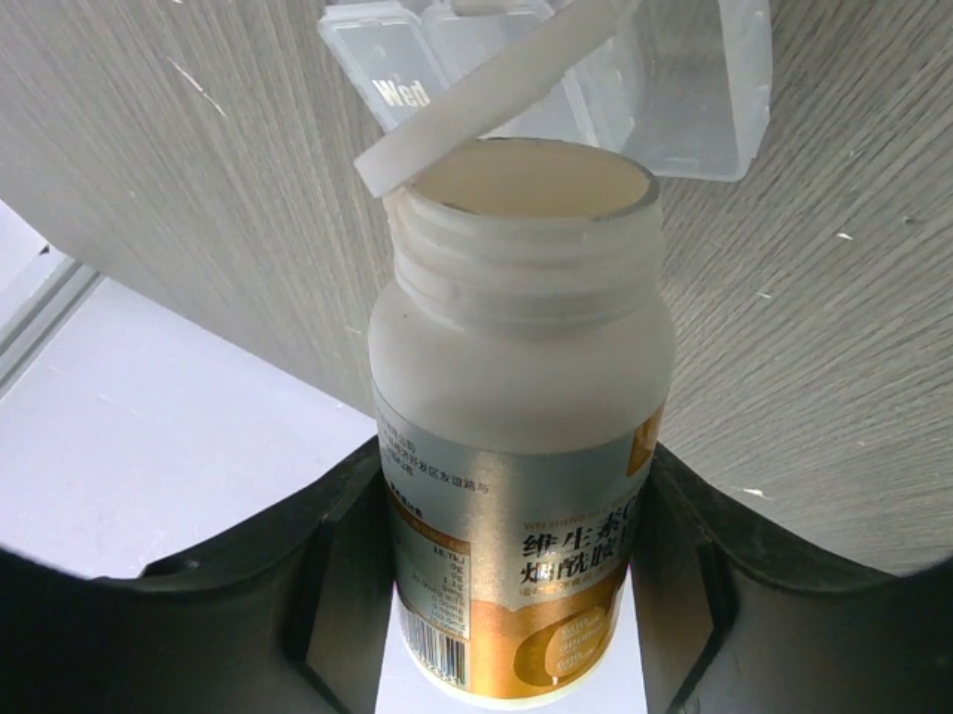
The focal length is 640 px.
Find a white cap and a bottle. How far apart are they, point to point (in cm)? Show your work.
White cap: at (515, 78), depth ≈ 7.1 cm
Bottle: at (520, 323), depth ≈ 8.5 cm
Difference in the image plane ≈ 2.7 cm
Depth difference = 8.5 − 7.1 = 1.4 cm
Distance = √(difference in the image plane² + depth difference²) = √(2.7² + 1.4²) = 3.0 cm
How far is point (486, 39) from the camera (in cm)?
11.6
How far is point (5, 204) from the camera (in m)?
0.595
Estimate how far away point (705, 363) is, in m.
0.231
